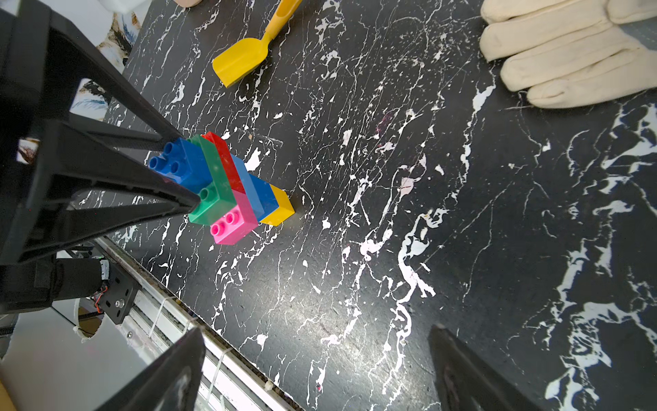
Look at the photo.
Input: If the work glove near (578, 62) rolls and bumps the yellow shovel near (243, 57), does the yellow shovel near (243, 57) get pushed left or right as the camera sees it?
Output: left
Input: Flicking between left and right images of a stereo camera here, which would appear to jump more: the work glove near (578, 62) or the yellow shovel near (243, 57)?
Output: the work glove
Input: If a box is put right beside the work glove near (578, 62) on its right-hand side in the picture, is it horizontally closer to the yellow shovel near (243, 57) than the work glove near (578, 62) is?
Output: no
